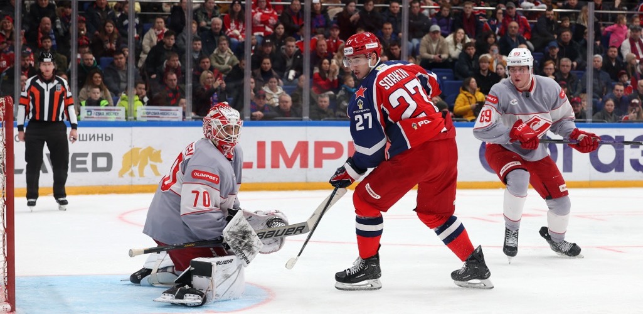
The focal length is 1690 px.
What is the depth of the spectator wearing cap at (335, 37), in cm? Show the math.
Opposite edges: (337, 25), (330, 53)
Actual size ≈ 31.2 cm
Size in the image = √((337 - 330)² + (53 - 25)²) = 29 px
Depth = focal length × actual size / size in the image = 1690 × 31.2 / 29 = 1818.2 cm
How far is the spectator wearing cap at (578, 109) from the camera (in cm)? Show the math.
Opposite edges: (575, 96), (582, 119)
Actual size ≈ 27.5 cm
Size in the image = √((582 - 575)² + (119 - 96)²) = 24 px
Depth = focal length × actual size / size in the image = 1690 × 27.5 / 24 = 1936.5 cm
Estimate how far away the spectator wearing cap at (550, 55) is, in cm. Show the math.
Opposite edges: (550, 42), (541, 73)
Actual size ≈ 37.3 cm
Size in the image = √((550 - 541)² + (73 - 42)²) = 32 px
Depth = focal length × actual size / size in the image = 1690 × 37.3 / 32 = 1969.9 cm
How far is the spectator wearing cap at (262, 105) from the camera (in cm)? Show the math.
Opposite edges: (262, 89), (262, 120)
Actual size ≈ 32.2 cm
Size in the image = 120 - 89 = 31 px
Depth = focal length × actual size / size in the image = 1690 × 32.2 / 31 = 1755.4 cm
